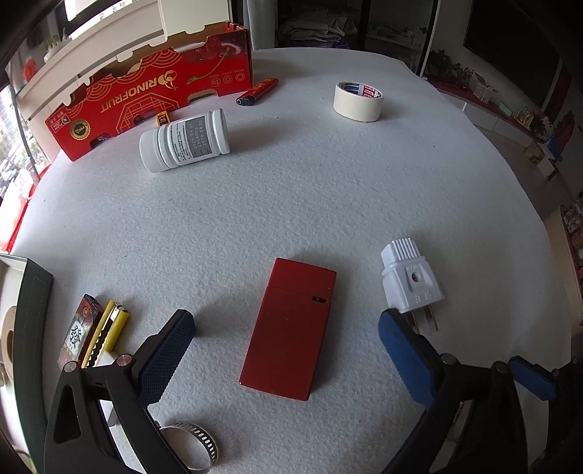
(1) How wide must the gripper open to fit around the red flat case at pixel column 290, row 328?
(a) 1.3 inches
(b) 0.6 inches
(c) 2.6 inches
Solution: a
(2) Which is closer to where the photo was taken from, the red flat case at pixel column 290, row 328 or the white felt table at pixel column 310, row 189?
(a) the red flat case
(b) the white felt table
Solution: a
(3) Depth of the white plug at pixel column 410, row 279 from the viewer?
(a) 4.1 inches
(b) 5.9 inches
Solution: a
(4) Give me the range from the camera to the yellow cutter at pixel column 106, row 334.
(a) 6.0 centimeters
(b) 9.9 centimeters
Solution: b
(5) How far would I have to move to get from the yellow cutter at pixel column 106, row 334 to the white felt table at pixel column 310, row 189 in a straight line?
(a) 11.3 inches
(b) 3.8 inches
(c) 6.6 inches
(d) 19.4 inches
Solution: c
